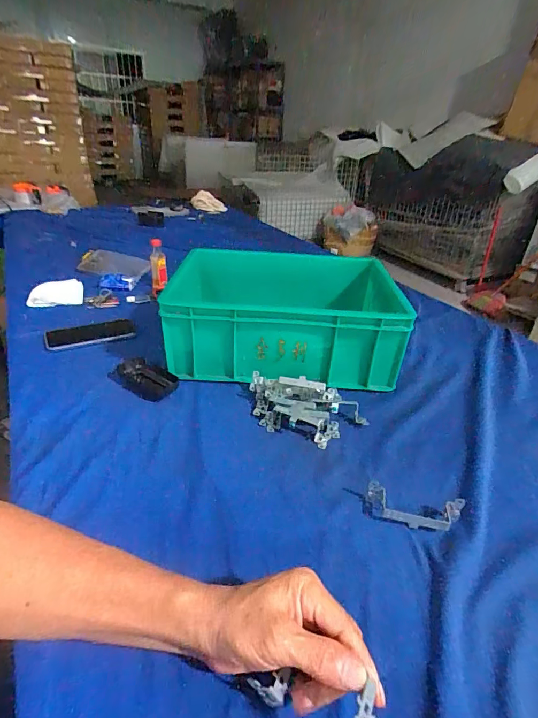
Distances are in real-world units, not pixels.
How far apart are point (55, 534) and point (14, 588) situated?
0.042 meters

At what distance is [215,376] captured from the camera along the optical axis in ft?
2.171

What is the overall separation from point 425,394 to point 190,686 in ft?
1.726

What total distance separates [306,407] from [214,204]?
1.539 meters

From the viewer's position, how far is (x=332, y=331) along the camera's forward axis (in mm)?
612

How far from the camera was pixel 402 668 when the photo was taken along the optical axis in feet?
1.090

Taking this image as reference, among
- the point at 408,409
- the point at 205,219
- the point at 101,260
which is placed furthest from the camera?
the point at 205,219

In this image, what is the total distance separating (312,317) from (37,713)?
50.9cm

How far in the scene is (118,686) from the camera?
1.004 ft

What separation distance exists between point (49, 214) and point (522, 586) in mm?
1833

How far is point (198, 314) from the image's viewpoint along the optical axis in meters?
0.599

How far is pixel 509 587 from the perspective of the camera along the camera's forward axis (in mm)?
380

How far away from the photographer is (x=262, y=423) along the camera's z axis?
577 millimetres

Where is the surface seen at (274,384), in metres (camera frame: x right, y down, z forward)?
(0.008, 0.040, 0.608)

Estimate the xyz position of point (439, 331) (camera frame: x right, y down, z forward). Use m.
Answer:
(0.388, -0.061, 0.887)

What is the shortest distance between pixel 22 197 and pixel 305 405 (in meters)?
1.699

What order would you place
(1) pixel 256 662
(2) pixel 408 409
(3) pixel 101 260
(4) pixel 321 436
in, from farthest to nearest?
(3) pixel 101 260 > (2) pixel 408 409 > (4) pixel 321 436 > (1) pixel 256 662

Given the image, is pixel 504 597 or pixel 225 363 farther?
pixel 225 363

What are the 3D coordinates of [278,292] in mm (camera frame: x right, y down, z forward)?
(21, -152, 891)

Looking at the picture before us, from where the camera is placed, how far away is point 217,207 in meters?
1.839

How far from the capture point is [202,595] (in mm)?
302

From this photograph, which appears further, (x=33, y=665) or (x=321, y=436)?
(x=321, y=436)

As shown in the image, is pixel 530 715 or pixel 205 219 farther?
pixel 205 219
